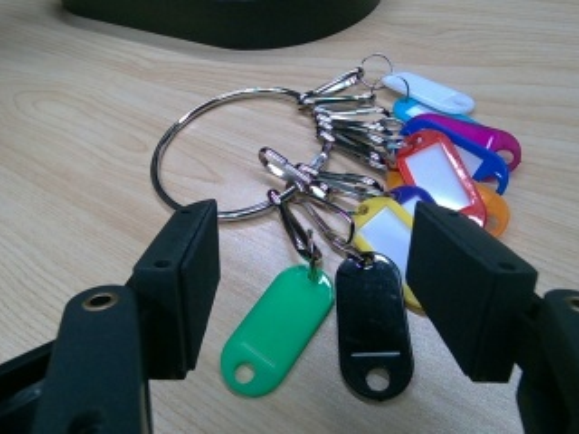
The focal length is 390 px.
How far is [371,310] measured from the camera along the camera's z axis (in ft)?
0.406

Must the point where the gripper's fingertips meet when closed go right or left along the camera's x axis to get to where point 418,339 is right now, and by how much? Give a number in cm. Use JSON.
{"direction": "right", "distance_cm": 3.4}

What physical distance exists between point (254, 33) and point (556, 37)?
168 mm

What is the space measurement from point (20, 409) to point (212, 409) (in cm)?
6.6

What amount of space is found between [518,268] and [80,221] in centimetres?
16.6

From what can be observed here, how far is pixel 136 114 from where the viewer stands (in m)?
0.215

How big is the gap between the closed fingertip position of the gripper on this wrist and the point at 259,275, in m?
0.037

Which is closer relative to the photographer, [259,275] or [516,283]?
[516,283]

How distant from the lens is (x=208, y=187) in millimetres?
173

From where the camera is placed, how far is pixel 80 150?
201 millimetres

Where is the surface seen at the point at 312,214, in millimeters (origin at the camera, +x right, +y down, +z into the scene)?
(9, -1, 153)

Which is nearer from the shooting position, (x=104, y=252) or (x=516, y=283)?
(x=516, y=283)

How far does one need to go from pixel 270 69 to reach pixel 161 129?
2.83 inches

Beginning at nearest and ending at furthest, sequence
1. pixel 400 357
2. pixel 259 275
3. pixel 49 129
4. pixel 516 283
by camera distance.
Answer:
pixel 516 283, pixel 400 357, pixel 259 275, pixel 49 129

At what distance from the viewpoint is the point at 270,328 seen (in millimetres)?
125

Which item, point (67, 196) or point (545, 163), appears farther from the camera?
point (67, 196)

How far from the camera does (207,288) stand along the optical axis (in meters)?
0.088

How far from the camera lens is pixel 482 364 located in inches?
3.00

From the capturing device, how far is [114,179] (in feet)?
0.603

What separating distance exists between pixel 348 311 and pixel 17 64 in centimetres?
29.1

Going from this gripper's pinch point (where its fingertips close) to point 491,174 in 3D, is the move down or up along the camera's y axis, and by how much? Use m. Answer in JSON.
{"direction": "up", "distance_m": 0.024}

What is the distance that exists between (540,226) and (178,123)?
16.7 cm

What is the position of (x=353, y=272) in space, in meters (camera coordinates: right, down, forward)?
(0.022, 0.019, 0.132)

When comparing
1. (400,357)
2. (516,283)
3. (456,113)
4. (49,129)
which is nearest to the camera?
(516,283)

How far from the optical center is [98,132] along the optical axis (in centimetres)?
20.9

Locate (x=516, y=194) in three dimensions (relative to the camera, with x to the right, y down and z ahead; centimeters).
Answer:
(8.8, -0.9, 15.3)

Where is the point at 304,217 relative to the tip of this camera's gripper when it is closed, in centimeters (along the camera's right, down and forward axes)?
(0.0, -0.8, 4.3)
